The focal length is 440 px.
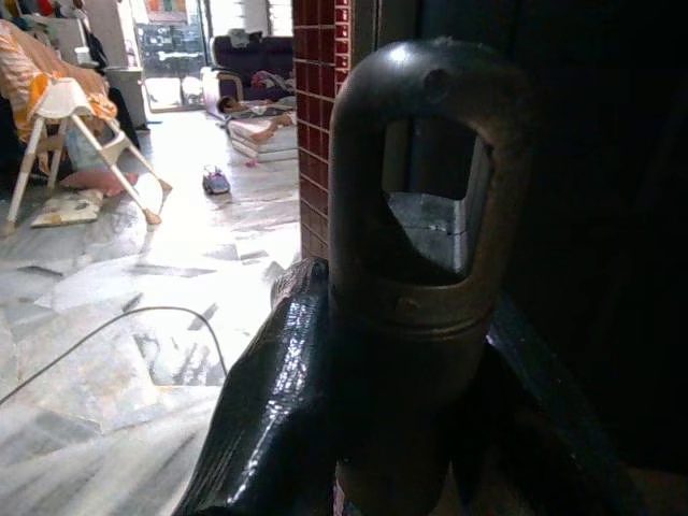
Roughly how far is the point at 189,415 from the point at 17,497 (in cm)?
35.0

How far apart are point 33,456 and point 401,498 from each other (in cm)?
121.1

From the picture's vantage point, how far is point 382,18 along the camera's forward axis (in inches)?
23.03

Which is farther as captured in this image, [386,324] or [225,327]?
[225,327]

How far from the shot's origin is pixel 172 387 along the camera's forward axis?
1163 millimetres

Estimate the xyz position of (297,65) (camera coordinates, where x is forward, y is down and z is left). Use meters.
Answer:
(0.722, -0.315, 0.075)

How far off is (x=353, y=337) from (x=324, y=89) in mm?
657

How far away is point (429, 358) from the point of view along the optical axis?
2.36 inches

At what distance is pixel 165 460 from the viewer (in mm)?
972

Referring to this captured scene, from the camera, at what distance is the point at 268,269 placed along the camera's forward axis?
168.9 centimetres

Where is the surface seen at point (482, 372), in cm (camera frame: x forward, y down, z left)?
(6.3, 1.7, -2.0)

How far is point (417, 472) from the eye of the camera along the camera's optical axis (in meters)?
0.075

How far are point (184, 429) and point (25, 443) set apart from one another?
35.5cm

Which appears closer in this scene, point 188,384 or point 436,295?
point 436,295

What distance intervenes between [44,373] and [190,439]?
51.4 centimetres

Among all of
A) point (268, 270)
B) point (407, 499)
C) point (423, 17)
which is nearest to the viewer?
point (407, 499)

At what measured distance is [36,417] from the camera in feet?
3.534

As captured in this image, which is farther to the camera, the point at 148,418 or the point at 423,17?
the point at 148,418

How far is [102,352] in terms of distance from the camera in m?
1.283

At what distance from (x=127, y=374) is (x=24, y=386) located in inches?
10.16

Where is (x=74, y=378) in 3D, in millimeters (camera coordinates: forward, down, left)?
(1191, 336, 728)

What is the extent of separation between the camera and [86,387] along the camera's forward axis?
116.3cm

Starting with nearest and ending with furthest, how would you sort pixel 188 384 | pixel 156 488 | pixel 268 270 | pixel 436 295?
pixel 436 295, pixel 156 488, pixel 188 384, pixel 268 270
